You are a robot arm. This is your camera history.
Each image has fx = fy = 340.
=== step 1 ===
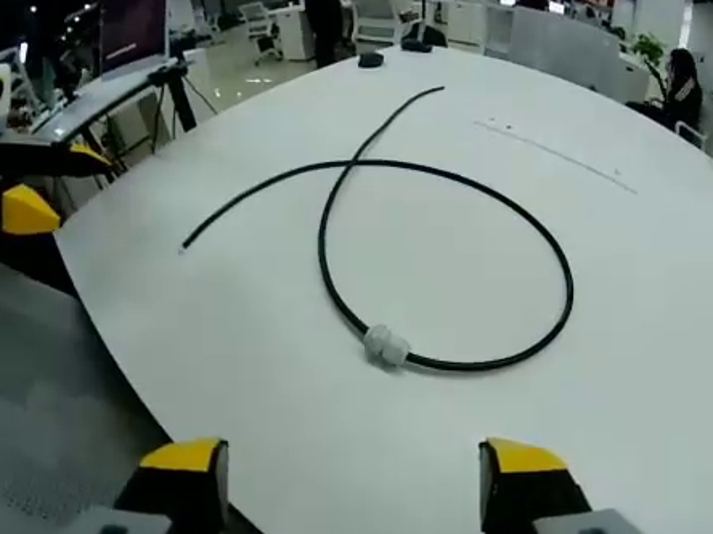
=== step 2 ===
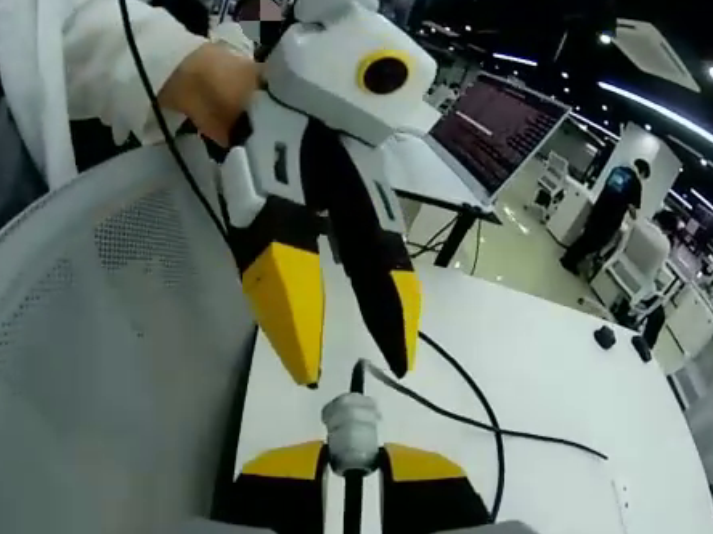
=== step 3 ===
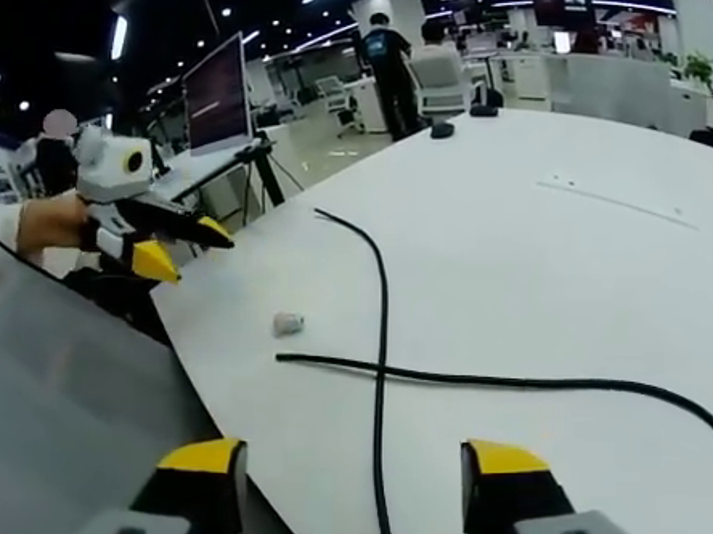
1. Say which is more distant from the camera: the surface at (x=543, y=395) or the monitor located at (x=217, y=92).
The monitor located at (x=217, y=92).
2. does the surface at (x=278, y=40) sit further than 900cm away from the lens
No.
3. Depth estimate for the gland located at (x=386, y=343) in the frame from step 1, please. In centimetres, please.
~22.6cm.
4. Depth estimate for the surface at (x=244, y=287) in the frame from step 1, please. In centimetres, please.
~29.1cm.
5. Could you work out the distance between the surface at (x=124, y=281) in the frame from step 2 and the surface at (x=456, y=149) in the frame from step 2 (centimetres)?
~67.2cm.
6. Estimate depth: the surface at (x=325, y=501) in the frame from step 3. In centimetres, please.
~19.9cm.
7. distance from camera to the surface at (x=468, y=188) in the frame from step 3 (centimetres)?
~54.5cm.
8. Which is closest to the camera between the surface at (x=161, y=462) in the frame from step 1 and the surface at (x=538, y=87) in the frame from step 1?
The surface at (x=161, y=462) in the frame from step 1.
